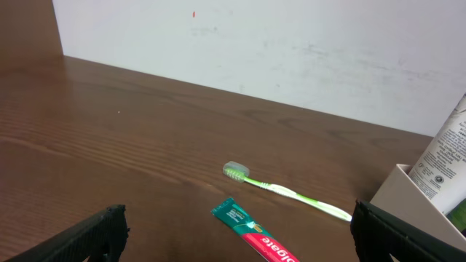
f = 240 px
From the jaws, how far left or right is the white tube at pixel column 437, row 173, in m? Round it. Positive means right.
0.21
From the wrist camera view, how far is the toothpaste at pixel column 228, row 212 from the fingertips, in m? Round it.
0.21
Q: how far are the fingertips from the green toothbrush at pixel column 235, row 170, in m? Round it.
0.26
Teleop check — nudging the hand 0.05 m forward, would it still be short of the white tube at pixel column 437, row 173?
Yes.
